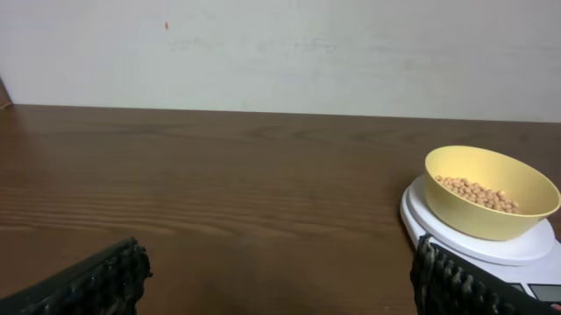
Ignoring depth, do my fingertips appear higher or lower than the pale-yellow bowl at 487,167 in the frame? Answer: The fingertips are lower in the frame.
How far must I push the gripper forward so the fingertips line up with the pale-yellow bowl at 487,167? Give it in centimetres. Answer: The pale-yellow bowl at 487,167 is 22.1 cm ahead.
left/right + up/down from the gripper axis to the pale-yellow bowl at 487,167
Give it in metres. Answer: To center the pale-yellow bowl at 487,167 on the tool axis, the gripper moves 0.239 m right and 0.083 m down.
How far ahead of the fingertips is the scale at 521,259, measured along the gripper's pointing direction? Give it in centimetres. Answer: Around 12.3 cm to go.
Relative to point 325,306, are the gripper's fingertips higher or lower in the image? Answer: The gripper's fingertips are higher in the image.
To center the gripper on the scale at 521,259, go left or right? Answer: The scale at 521,259? right.
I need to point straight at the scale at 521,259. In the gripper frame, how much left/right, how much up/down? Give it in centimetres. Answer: Aligning the claw with the scale at 521,259 in the gripper's frame takes 22.1 cm right and 12.8 cm down.
